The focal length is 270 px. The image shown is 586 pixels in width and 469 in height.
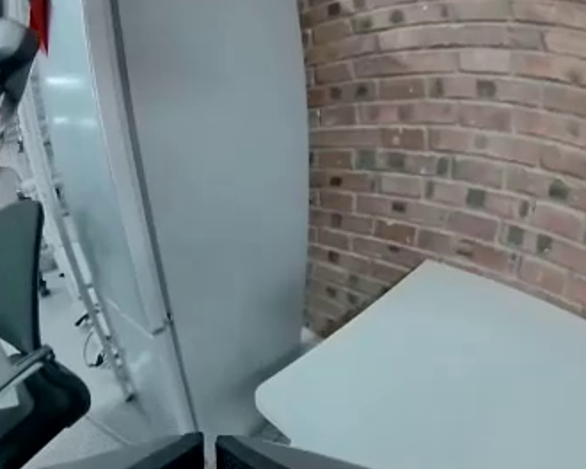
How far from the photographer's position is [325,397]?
0.897 feet

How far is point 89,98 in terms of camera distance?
33.4 cm

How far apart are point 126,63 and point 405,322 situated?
0.603 metres

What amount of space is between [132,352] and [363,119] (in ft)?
2.925

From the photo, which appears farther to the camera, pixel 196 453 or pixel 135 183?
pixel 135 183

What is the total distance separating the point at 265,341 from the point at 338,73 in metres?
0.791

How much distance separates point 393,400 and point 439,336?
16.8 cm

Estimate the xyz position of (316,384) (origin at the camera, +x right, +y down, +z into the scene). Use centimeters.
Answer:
(3.6, 17.1, 29.0)

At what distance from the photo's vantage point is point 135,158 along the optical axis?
0.390m

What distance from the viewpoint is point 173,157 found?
0.449 metres

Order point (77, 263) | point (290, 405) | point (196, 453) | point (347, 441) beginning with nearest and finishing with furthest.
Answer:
point (196, 453) < point (347, 441) < point (290, 405) < point (77, 263)

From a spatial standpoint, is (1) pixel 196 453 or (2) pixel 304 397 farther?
(2) pixel 304 397

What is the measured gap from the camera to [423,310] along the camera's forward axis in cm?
47.1

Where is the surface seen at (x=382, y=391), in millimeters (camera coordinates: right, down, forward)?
(116, 176, 289)

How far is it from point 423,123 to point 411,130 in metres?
0.034

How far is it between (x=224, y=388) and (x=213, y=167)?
1.907ft

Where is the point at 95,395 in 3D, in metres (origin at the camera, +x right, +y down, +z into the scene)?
(-0.876, 0.716, 0.844)

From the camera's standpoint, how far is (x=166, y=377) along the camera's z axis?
1.580 ft

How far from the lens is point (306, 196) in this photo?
814mm

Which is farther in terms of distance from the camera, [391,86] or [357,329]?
[391,86]

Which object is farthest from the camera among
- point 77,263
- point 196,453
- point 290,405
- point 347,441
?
point 77,263

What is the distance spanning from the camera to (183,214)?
48.1cm

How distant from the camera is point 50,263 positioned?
2.146 m
